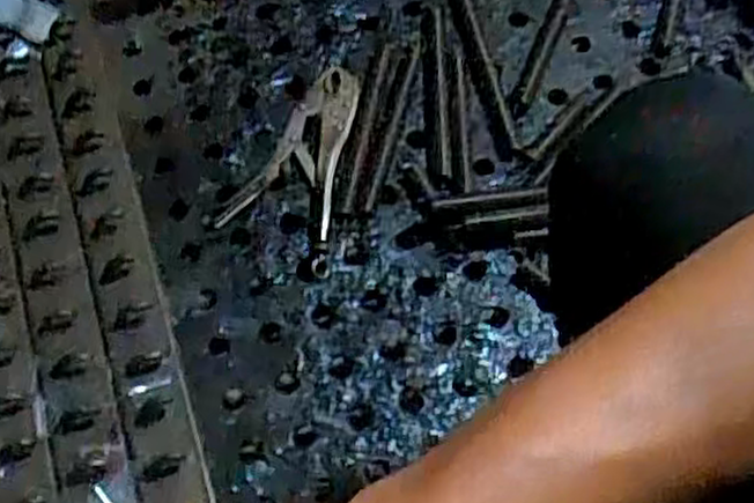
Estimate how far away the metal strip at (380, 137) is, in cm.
93.6
